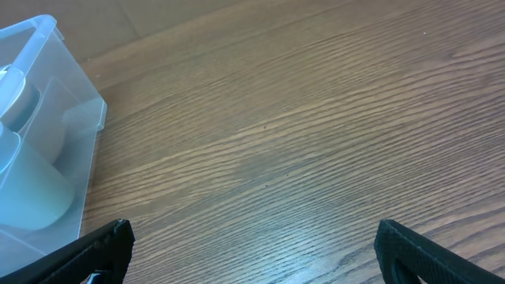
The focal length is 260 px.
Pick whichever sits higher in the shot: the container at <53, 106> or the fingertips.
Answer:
The container at <53, 106> is higher in the shot.
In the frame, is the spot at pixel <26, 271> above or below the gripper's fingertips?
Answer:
The spot at pixel <26, 271> appears below the gripper's fingertips in the frame.
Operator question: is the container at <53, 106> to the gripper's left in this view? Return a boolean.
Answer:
true
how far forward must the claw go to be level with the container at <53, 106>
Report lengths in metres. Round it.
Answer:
0.20 m along the approach axis.
